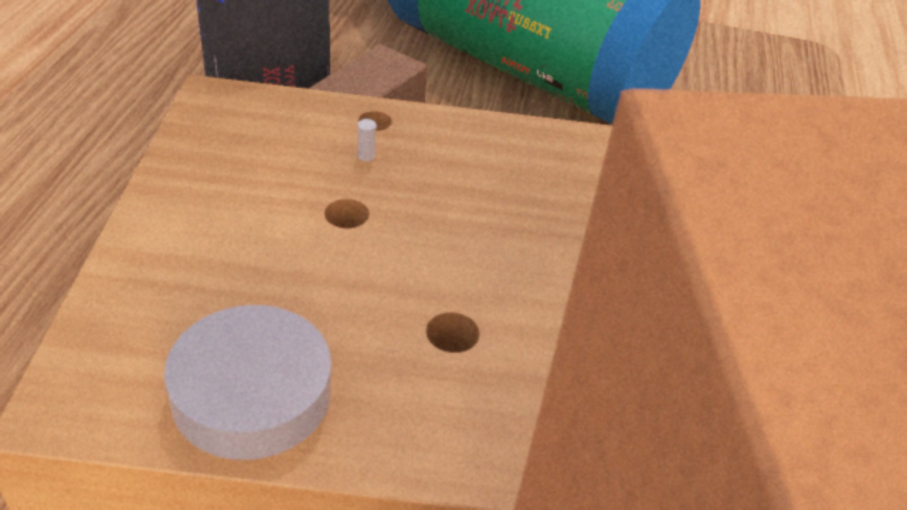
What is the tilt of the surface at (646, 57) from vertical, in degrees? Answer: Approximately 0°
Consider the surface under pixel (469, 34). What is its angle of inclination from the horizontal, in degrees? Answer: Approximately 75°
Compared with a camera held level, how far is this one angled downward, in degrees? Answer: Approximately 43°
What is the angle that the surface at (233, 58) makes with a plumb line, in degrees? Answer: Approximately 0°
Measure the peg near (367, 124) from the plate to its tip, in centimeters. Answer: Approximately 1.2 cm
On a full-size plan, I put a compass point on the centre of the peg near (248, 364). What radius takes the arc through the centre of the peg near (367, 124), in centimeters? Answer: Approximately 9.9 cm
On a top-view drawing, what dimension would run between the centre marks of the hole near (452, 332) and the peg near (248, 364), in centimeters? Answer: Approximately 5.4 cm
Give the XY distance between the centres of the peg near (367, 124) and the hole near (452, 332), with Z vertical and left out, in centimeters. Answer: Approximately 7.9 cm
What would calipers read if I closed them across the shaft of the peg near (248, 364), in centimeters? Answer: Approximately 3.8 cm
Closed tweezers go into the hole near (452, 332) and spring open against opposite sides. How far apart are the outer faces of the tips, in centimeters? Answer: Approximately 1.4 cm
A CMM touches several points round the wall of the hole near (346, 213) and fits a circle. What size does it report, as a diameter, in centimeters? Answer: Approximately 1.4 cm
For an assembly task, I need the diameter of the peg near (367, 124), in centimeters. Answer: Approximately 0.6 cm
